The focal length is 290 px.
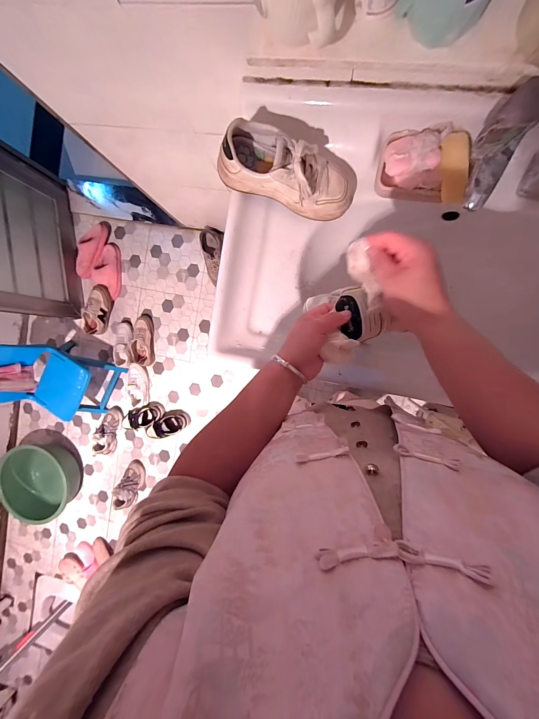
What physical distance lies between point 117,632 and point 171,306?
1.342 metres

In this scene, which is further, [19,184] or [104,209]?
[104,209]

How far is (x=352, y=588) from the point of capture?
15.2cm

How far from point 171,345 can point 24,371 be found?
0.585 meters

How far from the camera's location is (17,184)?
117.8 centimetres

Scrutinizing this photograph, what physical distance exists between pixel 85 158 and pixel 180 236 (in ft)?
2.594

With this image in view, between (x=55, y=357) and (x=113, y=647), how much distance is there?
1432 mm

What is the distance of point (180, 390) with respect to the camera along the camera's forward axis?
138.0 cm

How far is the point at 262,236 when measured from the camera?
563mm

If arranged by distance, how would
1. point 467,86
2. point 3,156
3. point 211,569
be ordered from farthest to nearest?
1. point 3,156
2. point 467,86
3. point 211,569

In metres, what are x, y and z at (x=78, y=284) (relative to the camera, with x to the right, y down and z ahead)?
(-0.943, -0.367, 1.426)

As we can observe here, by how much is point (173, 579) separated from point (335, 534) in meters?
0.105

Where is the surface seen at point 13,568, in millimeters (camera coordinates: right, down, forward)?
(-1377, 1125, 1554)

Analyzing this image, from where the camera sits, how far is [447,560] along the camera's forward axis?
0.159m

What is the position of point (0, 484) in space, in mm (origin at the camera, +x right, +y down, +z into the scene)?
(-1321, 614, 1420)

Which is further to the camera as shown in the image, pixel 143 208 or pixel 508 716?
pixel 143 208

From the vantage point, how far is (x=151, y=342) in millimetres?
1379

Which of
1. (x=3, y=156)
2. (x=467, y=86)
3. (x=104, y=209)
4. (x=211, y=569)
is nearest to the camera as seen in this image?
(x=211, y=569)

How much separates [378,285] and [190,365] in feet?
3.830

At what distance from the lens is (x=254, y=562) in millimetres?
171

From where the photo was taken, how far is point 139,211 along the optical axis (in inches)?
54.27

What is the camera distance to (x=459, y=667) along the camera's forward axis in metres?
0.128

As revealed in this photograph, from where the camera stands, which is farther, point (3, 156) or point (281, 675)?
point (3, 156)
